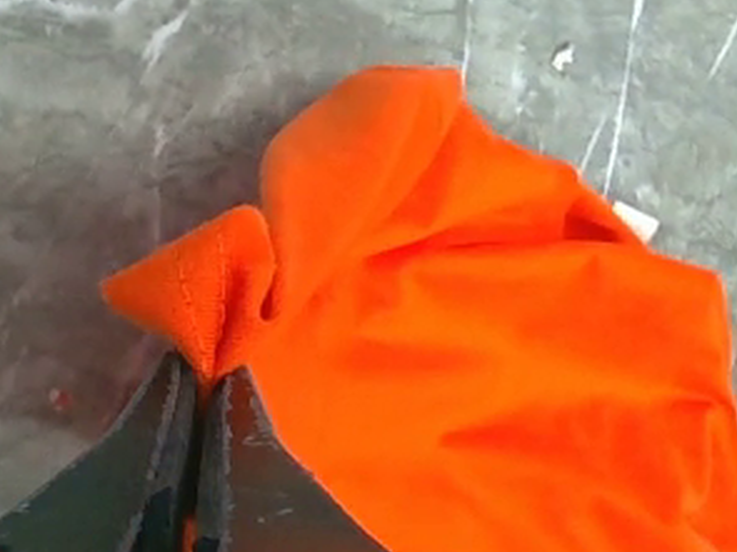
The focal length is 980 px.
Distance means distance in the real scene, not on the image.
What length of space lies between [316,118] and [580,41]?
0.169m

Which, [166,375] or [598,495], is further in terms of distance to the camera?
[598,495]

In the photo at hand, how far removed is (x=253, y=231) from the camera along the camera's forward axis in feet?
0.507

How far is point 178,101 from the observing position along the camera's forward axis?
12.32 inches

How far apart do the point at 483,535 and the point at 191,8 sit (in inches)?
8.63

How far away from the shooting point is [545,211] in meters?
0.368

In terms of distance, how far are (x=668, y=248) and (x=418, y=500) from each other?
20.5 cm

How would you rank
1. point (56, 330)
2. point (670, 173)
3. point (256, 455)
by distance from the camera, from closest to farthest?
1. point (256, 455)
2. point (56, 330)
3. point (670, 173)

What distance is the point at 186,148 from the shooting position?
31.8 cm

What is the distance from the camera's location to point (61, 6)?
284 mm

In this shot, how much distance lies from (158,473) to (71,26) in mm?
224

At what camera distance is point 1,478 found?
29.3cm

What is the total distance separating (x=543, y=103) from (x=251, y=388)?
319 millimetres

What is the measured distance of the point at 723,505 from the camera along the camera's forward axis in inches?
15.50

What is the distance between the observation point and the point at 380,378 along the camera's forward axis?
0.342 metres

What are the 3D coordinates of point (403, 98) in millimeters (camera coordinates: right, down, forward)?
(11, -57, 317)

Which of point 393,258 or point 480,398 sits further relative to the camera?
point 480,398

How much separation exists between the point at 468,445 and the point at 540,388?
0.034 metres

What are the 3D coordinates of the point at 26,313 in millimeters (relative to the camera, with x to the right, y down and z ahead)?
(-105, 12, 291)

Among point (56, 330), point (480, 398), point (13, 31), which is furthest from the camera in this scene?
point (480, 398)

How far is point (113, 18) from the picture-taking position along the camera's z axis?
0.295 m

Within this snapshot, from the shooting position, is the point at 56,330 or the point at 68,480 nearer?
the point at 68,480

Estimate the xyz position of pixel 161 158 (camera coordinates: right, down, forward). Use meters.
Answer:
(-0.067, -0.038, 0.312)
